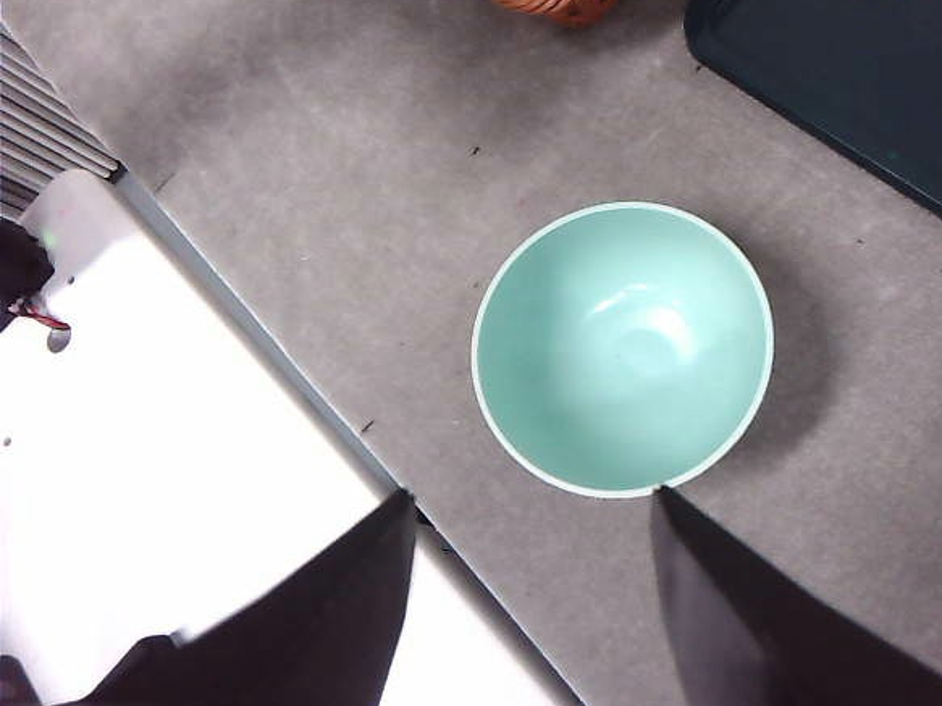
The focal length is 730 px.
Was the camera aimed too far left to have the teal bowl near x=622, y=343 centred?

Yes

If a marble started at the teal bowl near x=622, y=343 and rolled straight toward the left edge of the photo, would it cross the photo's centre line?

Yes

